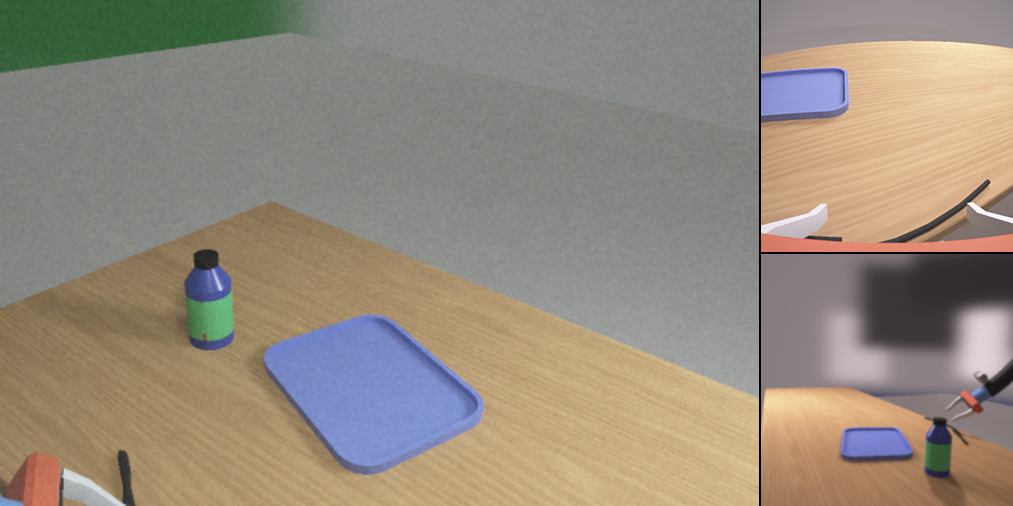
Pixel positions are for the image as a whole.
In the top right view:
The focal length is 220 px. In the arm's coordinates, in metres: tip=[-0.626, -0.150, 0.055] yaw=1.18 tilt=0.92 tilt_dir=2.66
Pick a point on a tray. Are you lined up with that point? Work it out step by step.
Tray: at (788, 96)
Where the gripper would land if it went straight down: (891, 240)
Offset right in the picture ≈ -0.194 m
Offset up in the picture ≈ 0.250 m
Picture right, in the arm's axes = (cos(yaw), sin(yaw)) = (cos(1.18), sin(1.18)) = (0.381, 0.925)
Picture up, in the arm's axes = (-sin(yaw), cos(yaw)) = (-0.925, 0.381)
Move = offset right · picture right + offset up · picture up = -0.194 · (0.381, 0.925) + 0.250 · (-0.925, 0.381) = (-0.305, -0.084) m
Target = tip + move = (-0.626, -0.150) + (-0.305, -0.084) = (-0.931, -0.234) m
Distance to move = √((-0.305)² + (-0.084)²) = 0.316 m
Lined up (within 0.02 m)? 0.316 ≥ 0.02, so no
